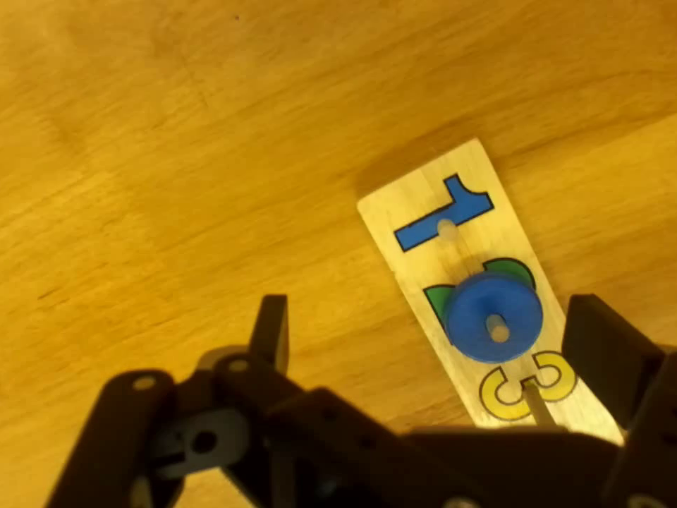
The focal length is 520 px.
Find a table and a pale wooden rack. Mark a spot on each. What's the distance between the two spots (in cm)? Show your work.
Table: pixel (96, 141), depth ≈ 22.3 cm
Pale wooden rack: pixel (406, 205), depth ≈ 21.4 cm
Difference across the image ≈ 13.5 cm
Depth difference = 22.3 - 21.4 = 0.9 cm
Straight-line distance = sqrt(difference across the image^2 + depth difference^2) = sqrt(13.5^2 + 0.9^2) = 13.5 cm
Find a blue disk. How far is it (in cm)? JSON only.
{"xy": [477, 324], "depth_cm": 21.4}
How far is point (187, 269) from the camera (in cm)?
23.6
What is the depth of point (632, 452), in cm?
7.9
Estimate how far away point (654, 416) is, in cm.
9.1
